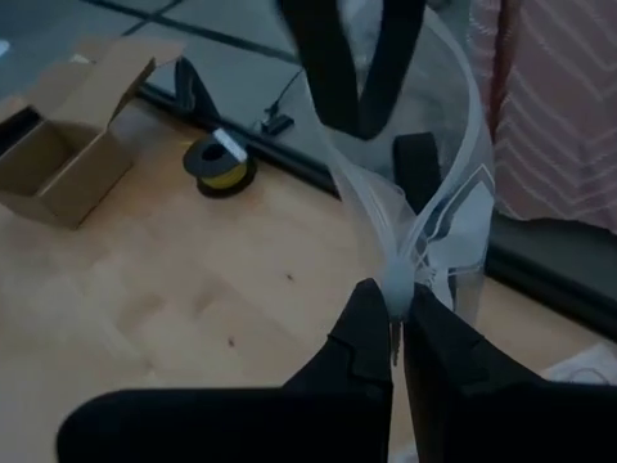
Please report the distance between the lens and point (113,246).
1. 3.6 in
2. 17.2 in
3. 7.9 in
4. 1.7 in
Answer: 2.
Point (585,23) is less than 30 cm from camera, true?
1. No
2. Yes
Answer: 1.
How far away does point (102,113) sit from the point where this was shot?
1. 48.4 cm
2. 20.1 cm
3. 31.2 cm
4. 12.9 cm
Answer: 1.
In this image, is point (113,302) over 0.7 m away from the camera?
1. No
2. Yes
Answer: 1.
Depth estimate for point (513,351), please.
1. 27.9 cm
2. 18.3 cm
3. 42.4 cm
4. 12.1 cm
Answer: 1.
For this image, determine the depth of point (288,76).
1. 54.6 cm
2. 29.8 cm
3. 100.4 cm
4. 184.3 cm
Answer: 4.
